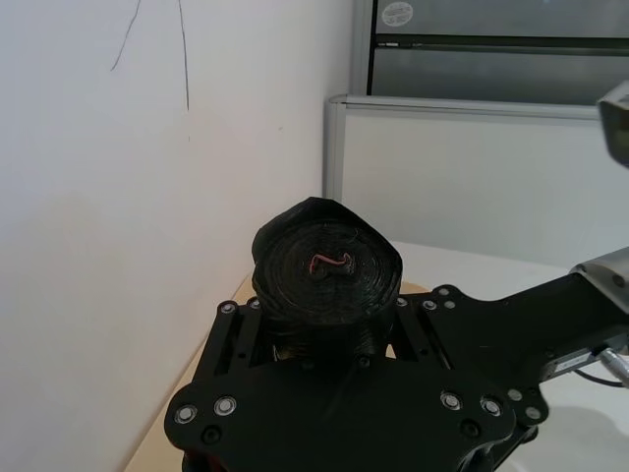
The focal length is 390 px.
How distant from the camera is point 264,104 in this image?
0.443 meters

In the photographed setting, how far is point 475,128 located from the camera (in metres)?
0.675

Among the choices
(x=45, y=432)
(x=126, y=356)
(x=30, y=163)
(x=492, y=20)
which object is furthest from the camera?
(x=492, y=20)

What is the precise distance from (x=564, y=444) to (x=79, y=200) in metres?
0.481

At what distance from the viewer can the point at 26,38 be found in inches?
6.72

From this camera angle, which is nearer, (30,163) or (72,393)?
(30,163)

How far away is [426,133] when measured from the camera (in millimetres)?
694

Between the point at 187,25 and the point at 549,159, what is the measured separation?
647mm

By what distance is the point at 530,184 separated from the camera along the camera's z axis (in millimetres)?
700

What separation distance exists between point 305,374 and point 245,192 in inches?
13.46

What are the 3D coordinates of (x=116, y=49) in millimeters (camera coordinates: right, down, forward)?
(-113, -108, 220)

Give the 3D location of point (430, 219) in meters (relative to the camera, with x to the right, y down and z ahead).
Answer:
(0.232, -0.034, 0.764)

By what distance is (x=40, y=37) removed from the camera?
0.580ft

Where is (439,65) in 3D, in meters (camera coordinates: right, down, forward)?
(0.313, -0.424, 0.950)

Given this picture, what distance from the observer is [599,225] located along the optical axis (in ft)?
2.317

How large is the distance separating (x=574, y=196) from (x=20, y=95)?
799mm

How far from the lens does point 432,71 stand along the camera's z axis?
959 mm

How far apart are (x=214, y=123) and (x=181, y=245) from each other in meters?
0.112

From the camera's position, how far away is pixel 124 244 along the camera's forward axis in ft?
0.868

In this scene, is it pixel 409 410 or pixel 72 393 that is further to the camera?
pixel 72 393

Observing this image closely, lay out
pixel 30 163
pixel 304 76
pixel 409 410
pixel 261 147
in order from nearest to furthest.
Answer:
pixel 409 410 < pixel 30 163 < pixel 261 147 < pixel 304 76

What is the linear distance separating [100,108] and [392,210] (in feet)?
2.034

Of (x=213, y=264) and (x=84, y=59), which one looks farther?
(x=213, y=264)
